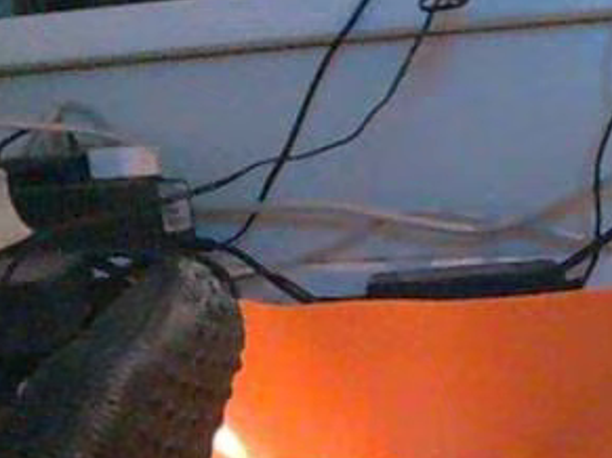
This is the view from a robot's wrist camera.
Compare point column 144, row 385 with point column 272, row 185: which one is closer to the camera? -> point column 144, row 385
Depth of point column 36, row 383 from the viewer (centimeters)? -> 7.6
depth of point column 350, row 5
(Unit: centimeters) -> 59.4
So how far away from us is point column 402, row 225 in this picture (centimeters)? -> 59.9
